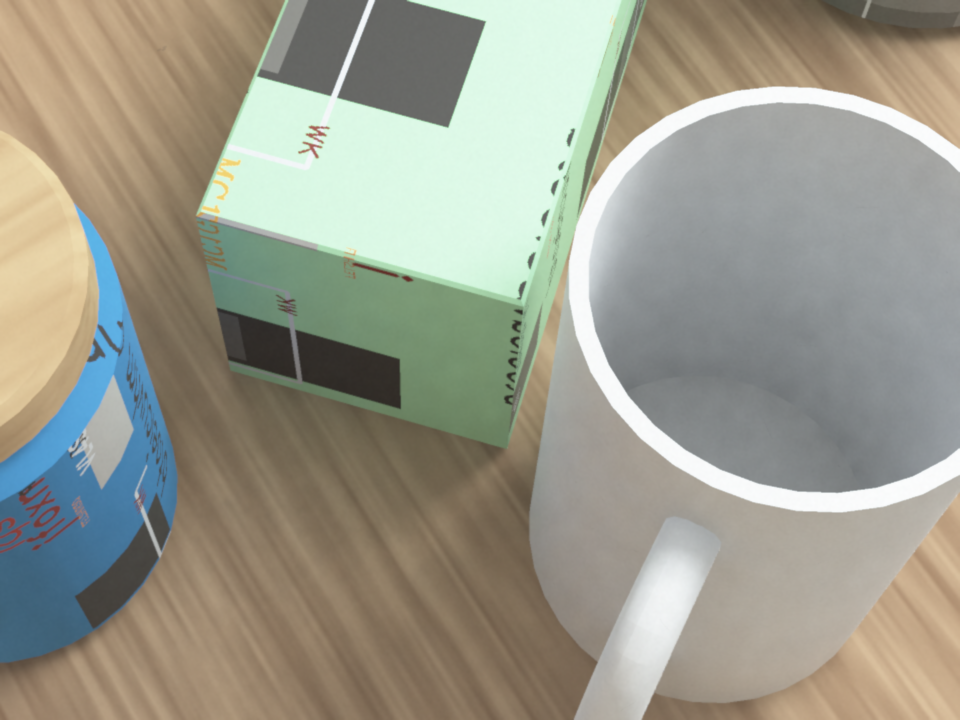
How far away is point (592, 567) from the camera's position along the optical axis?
340 mm

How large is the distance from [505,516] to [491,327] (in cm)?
6.1

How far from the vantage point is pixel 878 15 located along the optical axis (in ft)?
1.450

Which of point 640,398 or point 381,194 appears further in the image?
point 640,398

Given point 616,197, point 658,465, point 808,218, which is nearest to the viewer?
point 658,465

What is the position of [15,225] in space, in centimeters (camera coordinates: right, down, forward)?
(-7.6, -2.2, 30.1)

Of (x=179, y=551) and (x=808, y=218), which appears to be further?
(x=179, y=551)

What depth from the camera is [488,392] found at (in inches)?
14.79

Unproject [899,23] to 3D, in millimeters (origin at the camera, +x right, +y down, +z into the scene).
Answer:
(102, -82, 443)

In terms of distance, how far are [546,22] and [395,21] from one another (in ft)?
0.098

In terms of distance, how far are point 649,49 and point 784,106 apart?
0.474ft

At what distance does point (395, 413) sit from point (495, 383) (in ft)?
0.122

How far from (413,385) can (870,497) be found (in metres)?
0.131

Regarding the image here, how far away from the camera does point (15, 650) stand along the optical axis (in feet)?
1.199

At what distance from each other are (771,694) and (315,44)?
16.2cm

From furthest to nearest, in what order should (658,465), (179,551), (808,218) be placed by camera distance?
(179,551) > (808,218) > (658,465)

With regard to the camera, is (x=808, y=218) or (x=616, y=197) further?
(x=808, y=218)

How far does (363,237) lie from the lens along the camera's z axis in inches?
13.41

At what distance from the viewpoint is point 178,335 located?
41.0 centimetres

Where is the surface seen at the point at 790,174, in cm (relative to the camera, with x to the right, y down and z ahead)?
(5.5, -3.3, 32.6)

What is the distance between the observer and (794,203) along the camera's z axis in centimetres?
33.4

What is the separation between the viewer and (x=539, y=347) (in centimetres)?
41.1

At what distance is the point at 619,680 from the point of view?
286mm
